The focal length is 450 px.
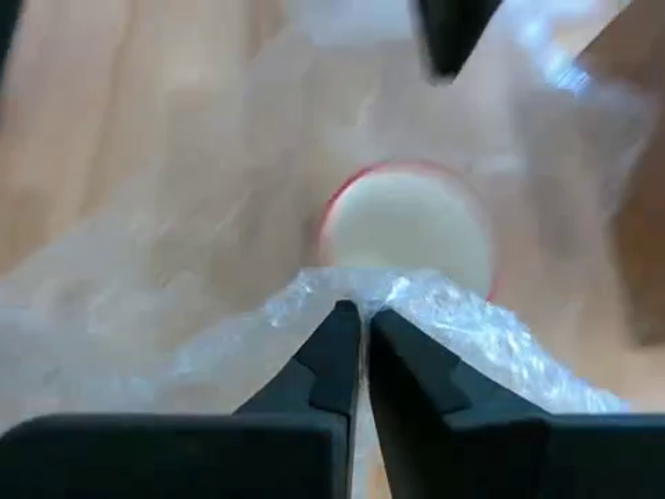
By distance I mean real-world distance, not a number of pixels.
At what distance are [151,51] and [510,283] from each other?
300 millimetres

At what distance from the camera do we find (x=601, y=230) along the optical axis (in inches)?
14.16

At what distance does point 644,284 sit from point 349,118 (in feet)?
0.807

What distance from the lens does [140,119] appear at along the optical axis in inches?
11.43

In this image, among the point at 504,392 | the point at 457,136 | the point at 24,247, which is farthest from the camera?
the point at 457,136

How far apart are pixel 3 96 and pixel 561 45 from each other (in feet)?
1.479

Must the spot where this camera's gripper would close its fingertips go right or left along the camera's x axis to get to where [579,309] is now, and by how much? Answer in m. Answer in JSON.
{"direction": "right", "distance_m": 0.173}

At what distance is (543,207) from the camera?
35.4 cm

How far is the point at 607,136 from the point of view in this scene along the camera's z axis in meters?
0.363

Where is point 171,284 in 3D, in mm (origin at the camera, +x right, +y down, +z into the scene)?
(-93, 21, 259)

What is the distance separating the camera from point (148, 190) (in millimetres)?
276

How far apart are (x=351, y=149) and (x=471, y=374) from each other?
0.885 ft

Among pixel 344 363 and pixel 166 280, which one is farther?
pixel 166 280

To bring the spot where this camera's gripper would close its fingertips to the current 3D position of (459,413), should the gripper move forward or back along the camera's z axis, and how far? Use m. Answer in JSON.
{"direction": "back", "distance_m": 0.052}

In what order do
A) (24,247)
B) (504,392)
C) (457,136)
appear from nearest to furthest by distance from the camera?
(504,392) → (24,247) → (457,136)

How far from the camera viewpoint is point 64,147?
271 mm

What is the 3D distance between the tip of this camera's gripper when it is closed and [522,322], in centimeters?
24.2

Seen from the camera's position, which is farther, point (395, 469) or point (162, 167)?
point (162, 167)

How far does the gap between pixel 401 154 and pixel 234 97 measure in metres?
0.126

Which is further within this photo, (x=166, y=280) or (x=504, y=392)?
(x=166, y=280)

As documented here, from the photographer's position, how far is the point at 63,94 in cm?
28.1

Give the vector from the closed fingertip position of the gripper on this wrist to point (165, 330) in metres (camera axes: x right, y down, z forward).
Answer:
(-0.103, 0.026, 0.139)

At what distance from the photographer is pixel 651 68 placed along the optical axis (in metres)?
0.326

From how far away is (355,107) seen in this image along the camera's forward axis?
33.5cm

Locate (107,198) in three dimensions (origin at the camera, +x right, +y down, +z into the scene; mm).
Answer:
(-135, -30, 268)

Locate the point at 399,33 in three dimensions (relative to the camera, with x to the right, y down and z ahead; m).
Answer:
(0.055, -0.178, 0.369)

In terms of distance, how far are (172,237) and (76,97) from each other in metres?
0.112
